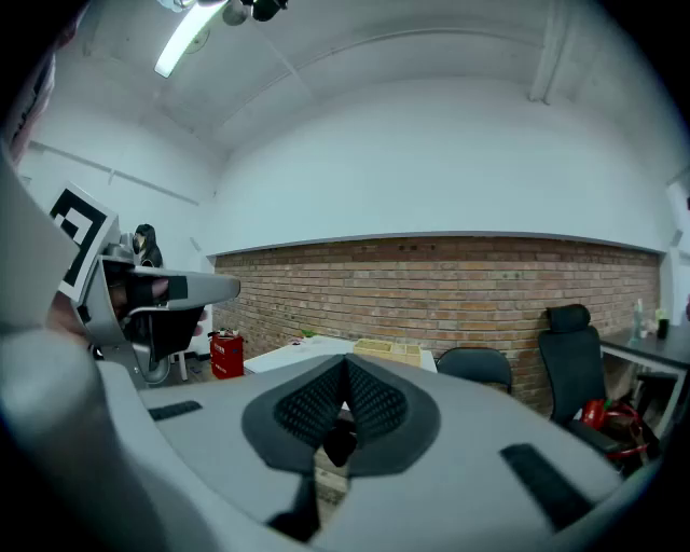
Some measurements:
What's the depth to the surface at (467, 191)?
Around 72.4cm.

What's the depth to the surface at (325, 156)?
Around 112.8cm.

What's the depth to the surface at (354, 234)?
Around 96.5cm.

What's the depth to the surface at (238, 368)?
Around 141.0cm.

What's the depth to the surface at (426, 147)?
Around 82.9cm.

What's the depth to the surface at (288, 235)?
Around 117.3cm.

